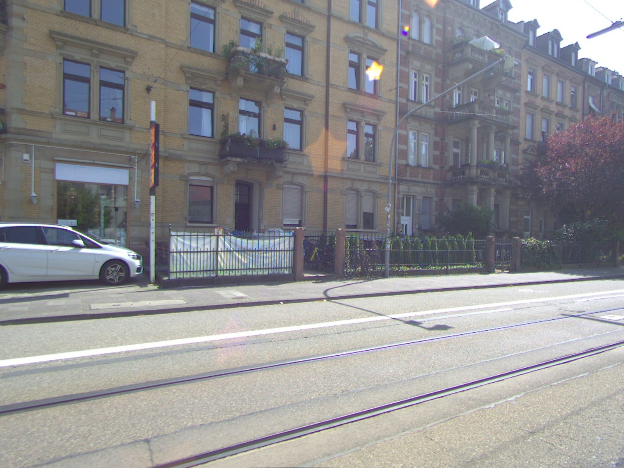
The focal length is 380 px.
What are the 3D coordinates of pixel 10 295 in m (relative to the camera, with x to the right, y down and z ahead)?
(-6.45, 1.26, 7.93)

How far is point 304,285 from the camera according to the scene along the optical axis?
1069 centimetres

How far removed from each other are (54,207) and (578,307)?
16156mm

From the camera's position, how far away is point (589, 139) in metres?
23.8

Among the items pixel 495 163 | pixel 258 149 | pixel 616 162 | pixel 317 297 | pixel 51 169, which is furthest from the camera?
pixel 495 163

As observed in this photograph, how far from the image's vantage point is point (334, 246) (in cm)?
1305

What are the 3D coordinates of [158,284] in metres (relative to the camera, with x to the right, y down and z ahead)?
(-4.09, 1.28, 10.06)

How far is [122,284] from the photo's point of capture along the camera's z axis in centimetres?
980

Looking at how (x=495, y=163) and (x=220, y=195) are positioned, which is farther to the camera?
(x=495, y=163)

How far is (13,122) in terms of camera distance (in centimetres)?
1281

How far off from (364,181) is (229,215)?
8028 mm

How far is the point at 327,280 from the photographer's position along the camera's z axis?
11826 millimetres

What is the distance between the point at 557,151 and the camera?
24.4 m

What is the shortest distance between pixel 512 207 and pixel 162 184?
2532 centimetres

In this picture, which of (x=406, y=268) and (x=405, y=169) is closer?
(x=406, y=268)

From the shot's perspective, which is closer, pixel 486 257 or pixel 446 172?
pixel 486 257

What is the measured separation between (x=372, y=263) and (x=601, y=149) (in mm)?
18859

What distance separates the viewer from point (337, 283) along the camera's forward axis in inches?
440

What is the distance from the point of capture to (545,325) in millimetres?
6879

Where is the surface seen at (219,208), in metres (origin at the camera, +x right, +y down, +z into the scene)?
(-4.14, -1.07, 17.04)

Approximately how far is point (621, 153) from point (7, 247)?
28.4 metres

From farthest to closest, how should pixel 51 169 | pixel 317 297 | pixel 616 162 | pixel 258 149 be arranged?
pixel 616 162, pixel 258 149, pixel 51 169, pixel 317 297

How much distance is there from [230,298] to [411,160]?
1834 centimetres
